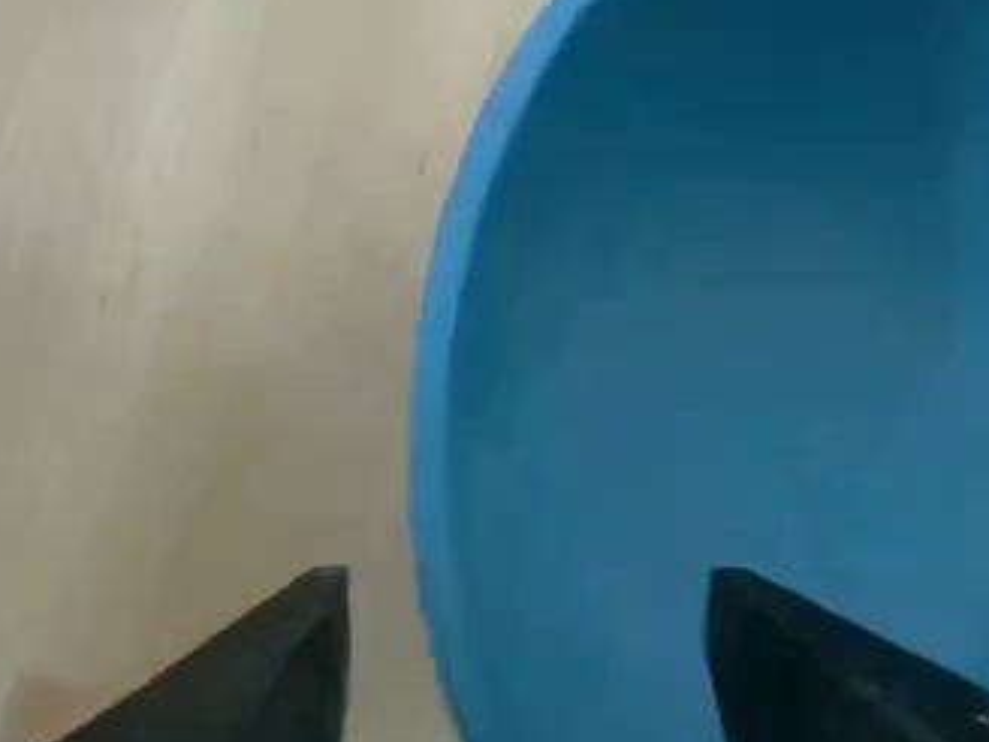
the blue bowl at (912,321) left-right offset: Right 68 mm.
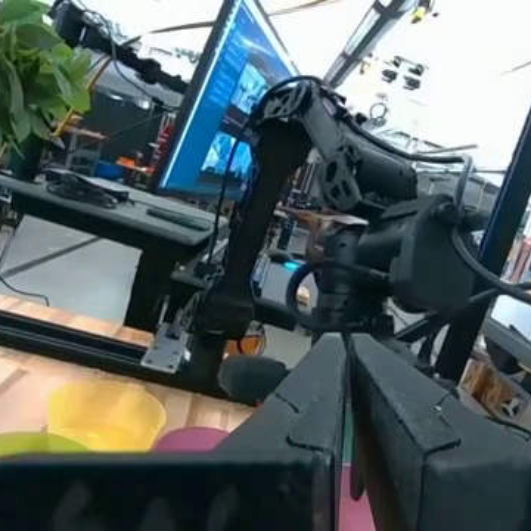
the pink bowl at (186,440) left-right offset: Left 135 mm.
